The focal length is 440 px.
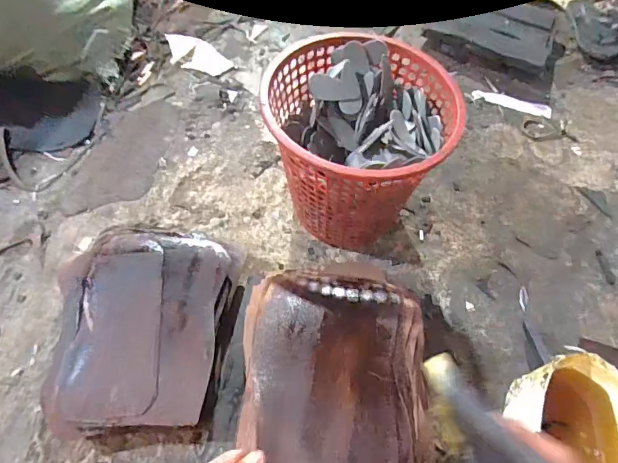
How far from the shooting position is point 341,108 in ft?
2.060

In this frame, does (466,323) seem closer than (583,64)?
Yes

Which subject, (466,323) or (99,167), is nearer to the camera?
(466,323)

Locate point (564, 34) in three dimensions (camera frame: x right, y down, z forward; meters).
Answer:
(0.604, -0.467, 0.993)

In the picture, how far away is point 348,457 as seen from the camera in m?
0.424

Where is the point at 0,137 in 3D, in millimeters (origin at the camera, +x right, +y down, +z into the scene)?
(-571, -175, 868)

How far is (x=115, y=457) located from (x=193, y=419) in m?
0.120

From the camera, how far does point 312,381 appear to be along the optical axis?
463 mm

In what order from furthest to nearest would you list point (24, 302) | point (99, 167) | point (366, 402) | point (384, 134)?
point (99, 167) → point (24, 302) → point (384, 134) → point (366, 402)

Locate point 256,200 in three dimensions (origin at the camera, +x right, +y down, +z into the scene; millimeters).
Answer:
(-89, -53, 769)

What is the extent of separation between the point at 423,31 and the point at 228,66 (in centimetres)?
44.1

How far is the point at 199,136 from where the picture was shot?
823mm

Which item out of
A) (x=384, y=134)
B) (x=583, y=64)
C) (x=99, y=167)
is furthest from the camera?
(x=583, y=64)

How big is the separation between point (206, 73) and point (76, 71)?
0.252 meters

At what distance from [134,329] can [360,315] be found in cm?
28.3

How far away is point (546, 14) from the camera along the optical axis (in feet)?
3.390

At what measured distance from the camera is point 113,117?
35.36 inches

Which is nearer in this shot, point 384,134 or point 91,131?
point 384,134

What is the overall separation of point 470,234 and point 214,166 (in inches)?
18.17

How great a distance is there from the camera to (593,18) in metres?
1.014

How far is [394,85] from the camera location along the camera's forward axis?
64.1 cm

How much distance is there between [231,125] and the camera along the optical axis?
0.845 meters

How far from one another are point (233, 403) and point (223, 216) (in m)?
0.307
